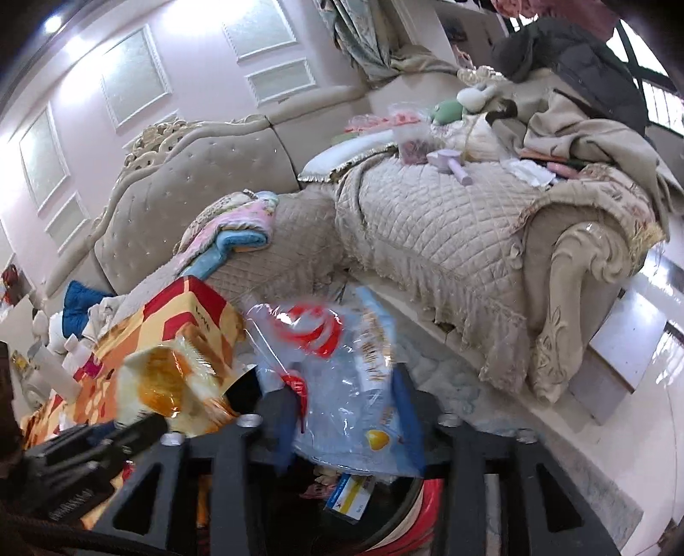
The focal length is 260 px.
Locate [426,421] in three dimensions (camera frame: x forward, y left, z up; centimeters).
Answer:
(7.8, -2.7, -3.9)

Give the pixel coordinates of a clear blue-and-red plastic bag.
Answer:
(334,355)

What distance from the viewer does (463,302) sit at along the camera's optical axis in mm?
602

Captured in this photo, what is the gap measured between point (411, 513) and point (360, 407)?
9.3 cm

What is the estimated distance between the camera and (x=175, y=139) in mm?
1213

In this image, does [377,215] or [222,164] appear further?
[222,164]

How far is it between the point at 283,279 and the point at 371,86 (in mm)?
1675

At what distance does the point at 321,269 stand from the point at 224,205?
54.3 centimetres

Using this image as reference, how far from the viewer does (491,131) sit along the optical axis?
0.639 metres

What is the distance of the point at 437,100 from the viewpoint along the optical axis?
1.008 meters

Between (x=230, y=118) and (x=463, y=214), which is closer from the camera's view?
(x=463, y=214)

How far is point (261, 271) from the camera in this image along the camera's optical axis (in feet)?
3.460

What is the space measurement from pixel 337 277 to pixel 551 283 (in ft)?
3.174

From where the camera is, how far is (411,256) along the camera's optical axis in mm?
760

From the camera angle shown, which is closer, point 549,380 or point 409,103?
point 549,380

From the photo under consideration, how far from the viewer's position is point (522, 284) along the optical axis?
1.411 feet

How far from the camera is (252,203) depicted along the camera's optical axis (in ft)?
3.400

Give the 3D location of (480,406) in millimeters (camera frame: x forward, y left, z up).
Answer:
(580, -352, -264)
